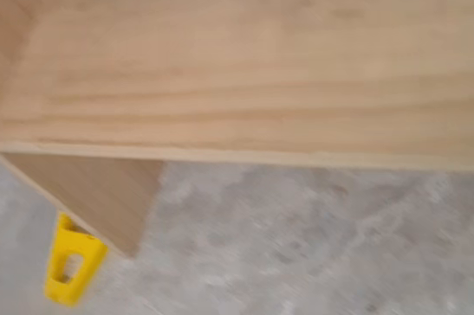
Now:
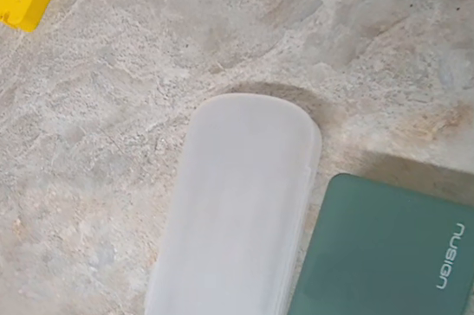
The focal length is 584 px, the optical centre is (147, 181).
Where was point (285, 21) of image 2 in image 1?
out of view
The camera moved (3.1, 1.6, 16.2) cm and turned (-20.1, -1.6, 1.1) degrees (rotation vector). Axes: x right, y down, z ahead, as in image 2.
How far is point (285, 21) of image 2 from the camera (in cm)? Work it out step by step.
In image 1: out of view, so can't triangulate
Depth by eye ≈ 33.6 cm
